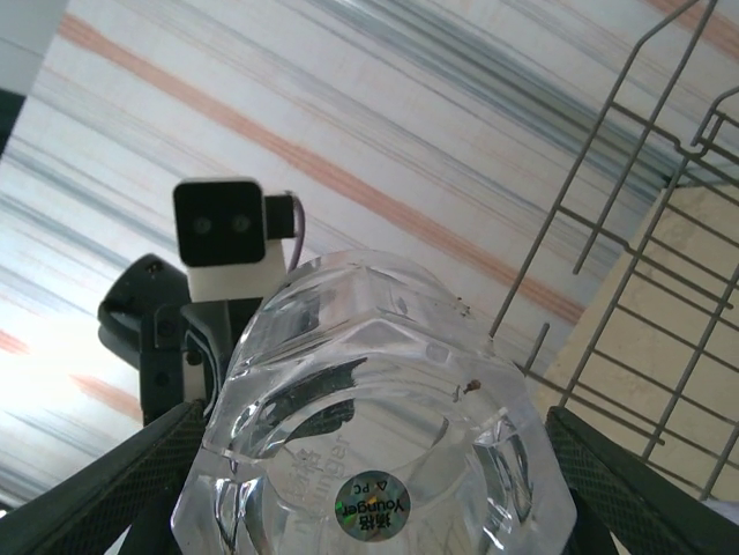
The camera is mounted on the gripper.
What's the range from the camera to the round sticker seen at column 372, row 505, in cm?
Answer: 8.0 cm
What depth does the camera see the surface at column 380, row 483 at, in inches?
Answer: 3.2 in
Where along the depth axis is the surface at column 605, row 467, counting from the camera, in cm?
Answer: 7.2 cm
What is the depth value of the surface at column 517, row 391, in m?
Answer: 0.083 m
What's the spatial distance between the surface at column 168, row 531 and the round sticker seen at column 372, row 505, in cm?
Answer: 3.5 cm
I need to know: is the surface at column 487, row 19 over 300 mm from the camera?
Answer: yes
